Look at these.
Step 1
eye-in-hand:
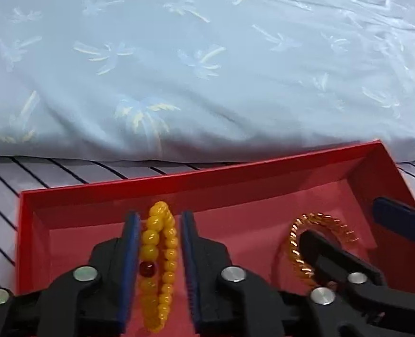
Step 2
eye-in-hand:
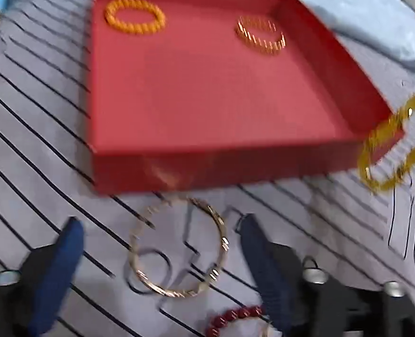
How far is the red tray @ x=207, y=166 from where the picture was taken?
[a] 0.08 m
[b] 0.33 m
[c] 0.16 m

c

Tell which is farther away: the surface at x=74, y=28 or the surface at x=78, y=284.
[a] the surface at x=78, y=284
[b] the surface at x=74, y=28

b

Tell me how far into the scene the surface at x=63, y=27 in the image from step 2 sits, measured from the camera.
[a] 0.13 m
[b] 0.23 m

b

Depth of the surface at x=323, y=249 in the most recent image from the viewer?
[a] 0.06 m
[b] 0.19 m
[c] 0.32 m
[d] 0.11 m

b

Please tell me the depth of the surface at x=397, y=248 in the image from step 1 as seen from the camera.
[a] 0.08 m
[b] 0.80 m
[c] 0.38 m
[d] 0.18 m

d

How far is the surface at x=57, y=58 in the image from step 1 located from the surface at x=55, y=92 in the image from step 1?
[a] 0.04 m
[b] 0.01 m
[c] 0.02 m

a

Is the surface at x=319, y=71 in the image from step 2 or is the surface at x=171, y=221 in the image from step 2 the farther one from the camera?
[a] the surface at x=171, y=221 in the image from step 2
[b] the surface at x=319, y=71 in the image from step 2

b

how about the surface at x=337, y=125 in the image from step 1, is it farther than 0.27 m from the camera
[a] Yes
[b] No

b

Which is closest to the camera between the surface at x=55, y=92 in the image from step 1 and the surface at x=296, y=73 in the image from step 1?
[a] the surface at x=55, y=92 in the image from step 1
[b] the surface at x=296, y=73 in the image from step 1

a

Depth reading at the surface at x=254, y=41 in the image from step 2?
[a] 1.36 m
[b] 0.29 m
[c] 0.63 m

b

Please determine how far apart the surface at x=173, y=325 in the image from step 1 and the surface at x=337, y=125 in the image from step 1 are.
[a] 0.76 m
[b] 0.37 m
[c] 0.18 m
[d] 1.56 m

c

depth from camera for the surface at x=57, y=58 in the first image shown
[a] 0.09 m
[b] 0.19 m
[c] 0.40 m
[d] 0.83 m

b

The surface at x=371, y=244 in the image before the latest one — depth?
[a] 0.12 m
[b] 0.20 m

b

